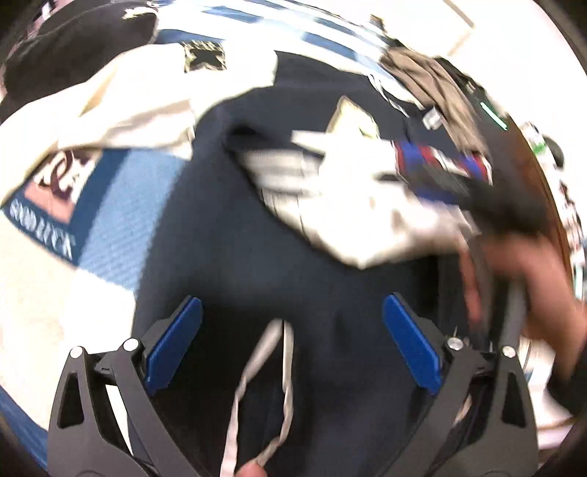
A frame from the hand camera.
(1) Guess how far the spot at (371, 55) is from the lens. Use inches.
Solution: 21.1in
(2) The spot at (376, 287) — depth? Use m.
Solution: 0.202m
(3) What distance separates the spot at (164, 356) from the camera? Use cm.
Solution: 7.1cm
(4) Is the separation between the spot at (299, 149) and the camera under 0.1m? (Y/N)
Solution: N
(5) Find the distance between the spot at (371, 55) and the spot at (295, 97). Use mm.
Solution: 596mm
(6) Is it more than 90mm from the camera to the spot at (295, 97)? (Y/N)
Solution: Y
